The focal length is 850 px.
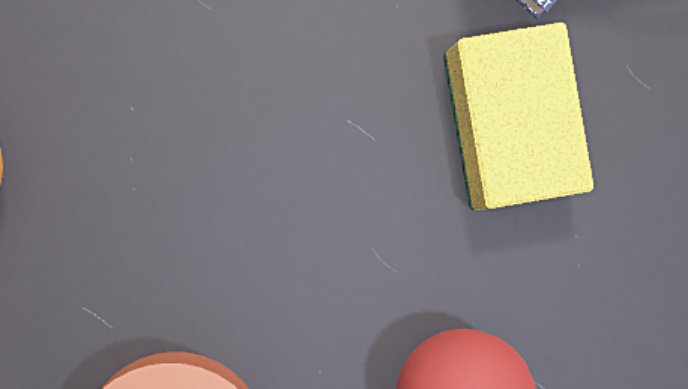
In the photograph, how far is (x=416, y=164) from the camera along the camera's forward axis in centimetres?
53.3

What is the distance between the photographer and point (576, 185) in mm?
508

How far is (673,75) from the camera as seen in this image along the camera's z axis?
55.9 centimetres

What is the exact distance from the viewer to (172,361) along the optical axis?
46.8cm

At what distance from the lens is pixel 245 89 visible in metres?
0.521
